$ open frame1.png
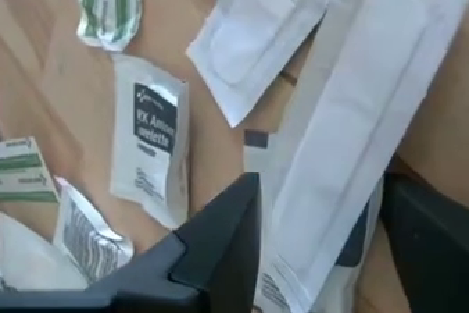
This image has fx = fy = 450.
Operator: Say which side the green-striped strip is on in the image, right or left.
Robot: left
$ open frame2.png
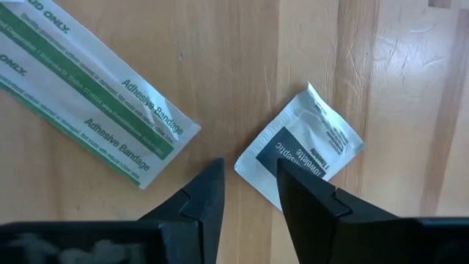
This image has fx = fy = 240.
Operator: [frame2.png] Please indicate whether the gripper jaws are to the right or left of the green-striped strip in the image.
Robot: right
